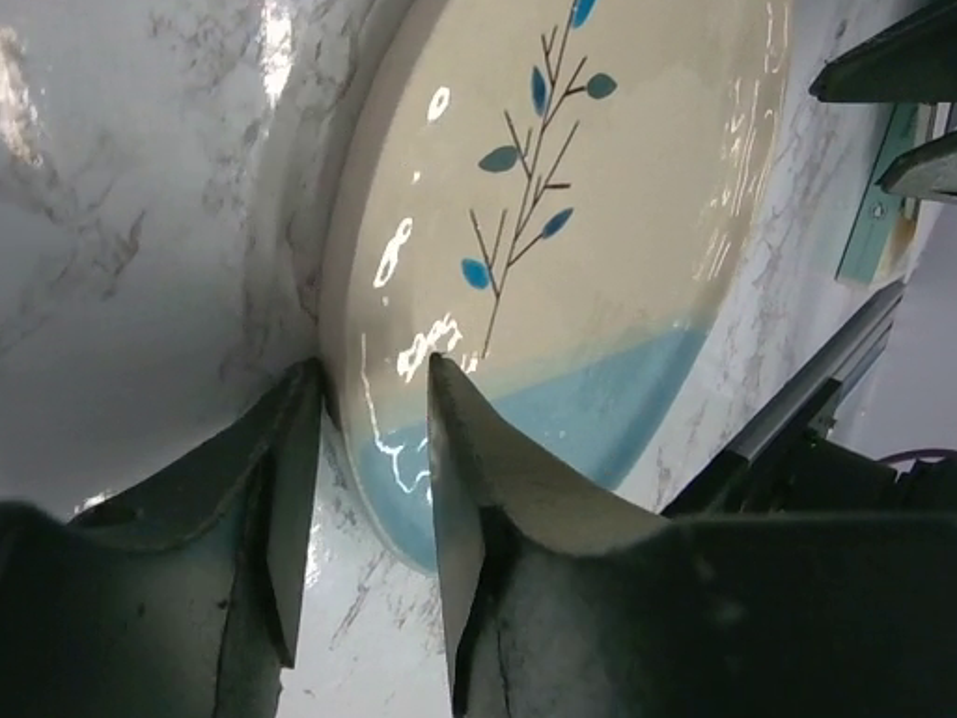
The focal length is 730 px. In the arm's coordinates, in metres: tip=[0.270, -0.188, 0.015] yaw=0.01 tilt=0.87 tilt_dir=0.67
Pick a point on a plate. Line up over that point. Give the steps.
Plate: pixel (558, 161)
Going straight down, the gripper lands at: (358, 370)
Error right in the image ≈ 0.065 m
Error up in the image ≈ 0.034 m
Image right, in the arm's axes = (cos(yaw), sin(yaw)) = (cos(0.01), sin(0.01)) = (1.000, 0.010)
Image up, in the arm's axes = (-sin(yaw), cos(yaw)) = (-0.010, 1.000)
Move = error right · image right + error up · image up = 0.065 · (1.000, 0.010) + 0.034 · (-0.010, 1.000) = (0.065, 0.035) m
Goal = tip + move = (0.270, -0.188) + (0.065, 0.035) = (0.335, -0.153) m
Distance to move = √(0.065² + 0.035²) = 0.074 m
Lined up before the move (within 0.02 m)? 0.074 ≥ 0.02, so no
